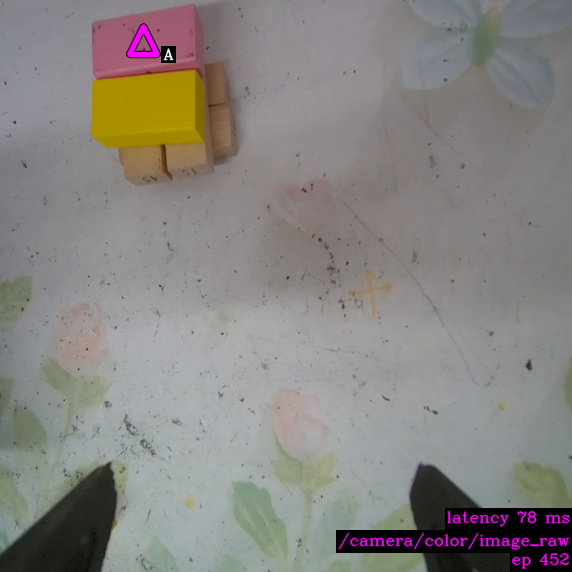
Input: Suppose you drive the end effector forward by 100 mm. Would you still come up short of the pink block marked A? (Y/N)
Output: Y
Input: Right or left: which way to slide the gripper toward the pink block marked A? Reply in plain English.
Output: Pretty sure it's left.
